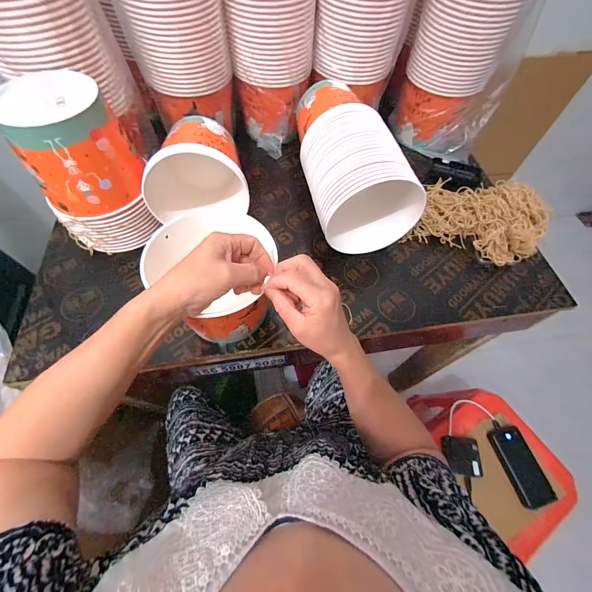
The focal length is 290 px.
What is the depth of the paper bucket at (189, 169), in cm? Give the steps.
Edge pixels: (192, 115), (192, 212)
Real span ≈ 17.3 cm
Span in pixels = 212 - 115 = 97 px
Depth = focal length × real span / span in pixels = 290 × 17.3 / 97 = 51.7 cm
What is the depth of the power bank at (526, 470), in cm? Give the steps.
Edge pixels: (494, 421), (543, 507)
Real span ≈ 22.8 cm
Span in pixels = √((543 - 494)² + (507 - 421)²) = 99 px
Depth = focal length × real span / span in pixels = 290 × 22.8 / 99 = 66.8 cm
